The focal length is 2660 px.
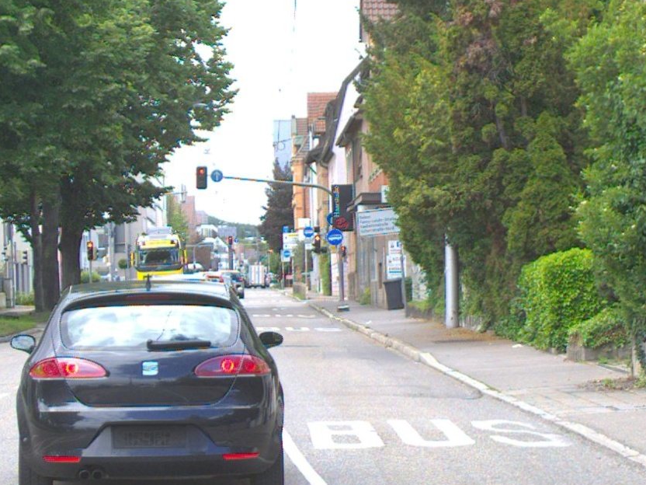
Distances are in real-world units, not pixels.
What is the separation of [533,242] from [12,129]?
2500cm

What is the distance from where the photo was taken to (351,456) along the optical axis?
2035 cm

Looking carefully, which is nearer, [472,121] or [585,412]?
[585,412]

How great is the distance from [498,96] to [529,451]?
26.5 meters

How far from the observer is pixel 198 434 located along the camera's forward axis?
16.1m

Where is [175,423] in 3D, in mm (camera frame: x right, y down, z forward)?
(-896, 1093, 16215)

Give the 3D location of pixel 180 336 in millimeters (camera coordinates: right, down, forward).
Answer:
(-871, 570, 16247)

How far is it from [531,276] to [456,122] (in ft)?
11.7

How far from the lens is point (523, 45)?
4710 cm

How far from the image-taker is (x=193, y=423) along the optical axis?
16218 mm

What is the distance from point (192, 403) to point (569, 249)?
27564mm

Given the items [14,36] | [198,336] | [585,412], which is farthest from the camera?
[14,36]

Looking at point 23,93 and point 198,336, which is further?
point 23,93

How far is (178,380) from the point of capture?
1618 centimetres

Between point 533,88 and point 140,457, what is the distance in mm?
31143

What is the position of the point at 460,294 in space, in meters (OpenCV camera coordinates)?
(3.37, 1.28, 65.52)

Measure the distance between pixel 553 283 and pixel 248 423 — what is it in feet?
95.4

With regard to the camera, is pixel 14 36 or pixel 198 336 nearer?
pixel 198 336

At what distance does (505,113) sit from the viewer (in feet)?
155

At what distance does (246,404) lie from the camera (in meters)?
16.2

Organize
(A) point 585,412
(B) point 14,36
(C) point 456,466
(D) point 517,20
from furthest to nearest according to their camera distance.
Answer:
(B) point 14,36 → (D) point 517,20 → (A) point 585,412 → (C) point 456,466

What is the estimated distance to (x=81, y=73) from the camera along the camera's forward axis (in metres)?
70.4

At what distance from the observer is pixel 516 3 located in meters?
46.7
